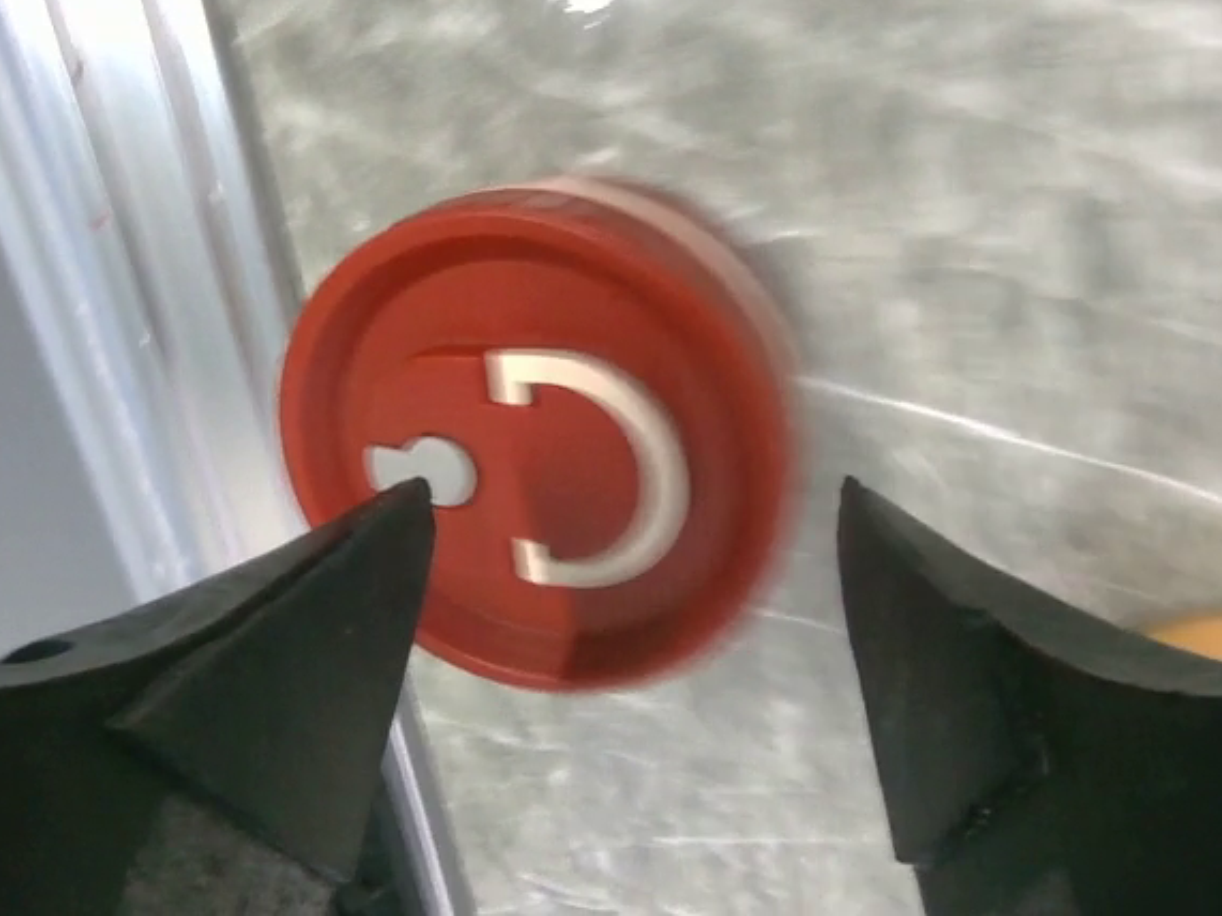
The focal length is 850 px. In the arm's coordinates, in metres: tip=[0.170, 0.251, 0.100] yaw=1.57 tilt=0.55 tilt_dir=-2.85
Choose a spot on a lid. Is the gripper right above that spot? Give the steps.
Lid: at (555, 349)
Going straight down, the gripper lands at: (655, 449)
Error right in the picture ≈ -0.021 m
Error up in the picture ≈ 0.019 m
Picture right, in the arm's axes = (cos(yaw), sin(yaw)) = (cos(1.57), sin(1.57)) = (0.001, 1.000)
Picture up, in the arm's axes = (-sin(yaw), cos(yaw)) = (-1.000, 0.001)
Move = error right × picture right + error up × picture up = -0.021 × (0.001, 1.000) + 0.019 × (-1.000, 0.001) = (-0.019, -0.021) m
New position = tip + move = (0.170, 0.251) + (-0.019, -0.021) = (0.151, 0.230) m
Distance to move = √((-0.019)² + (-0.021)²) = 0.028 m
Lined up (within 0.02 m)? 0.028 ≥ 0.02, so no
